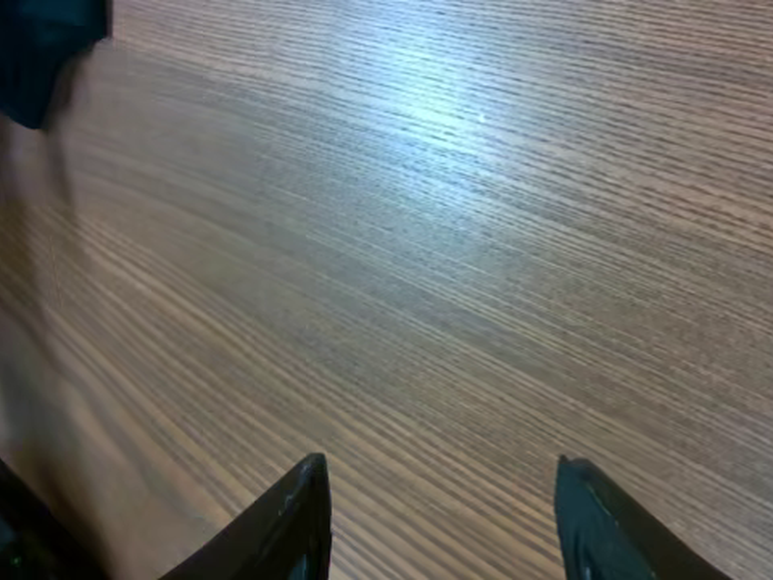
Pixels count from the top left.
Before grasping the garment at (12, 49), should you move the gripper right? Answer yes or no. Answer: No.
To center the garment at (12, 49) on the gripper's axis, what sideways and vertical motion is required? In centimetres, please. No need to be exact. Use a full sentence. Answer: In the gripper frame, pointing the fingers straight at the garment at (12, 49) calls for a shift of 31 centimetres to the left and 7 centimetres up.
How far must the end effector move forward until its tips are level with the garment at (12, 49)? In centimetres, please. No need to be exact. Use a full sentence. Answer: Along the gripper's pointing direction, the garment at (12, 49) lies ahead of the fingertips by 32 centimetres.
